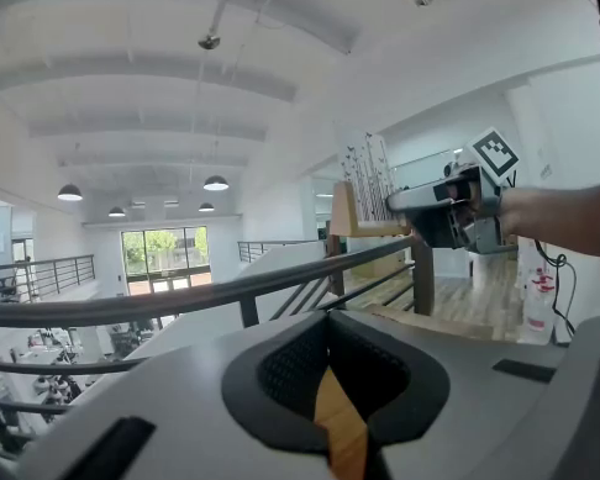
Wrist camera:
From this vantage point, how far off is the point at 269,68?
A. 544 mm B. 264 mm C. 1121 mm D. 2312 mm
D. 2312 mm
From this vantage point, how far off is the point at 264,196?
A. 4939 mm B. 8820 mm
A. 4939 mm
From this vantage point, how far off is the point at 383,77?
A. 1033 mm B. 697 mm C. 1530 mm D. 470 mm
C. 1530 mm
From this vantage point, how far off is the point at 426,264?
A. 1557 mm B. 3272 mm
A. 1557 mm
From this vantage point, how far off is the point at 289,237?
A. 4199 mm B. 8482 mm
A. 4199 mm
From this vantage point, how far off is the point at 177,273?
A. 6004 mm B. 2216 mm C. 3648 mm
A. 6004 mm
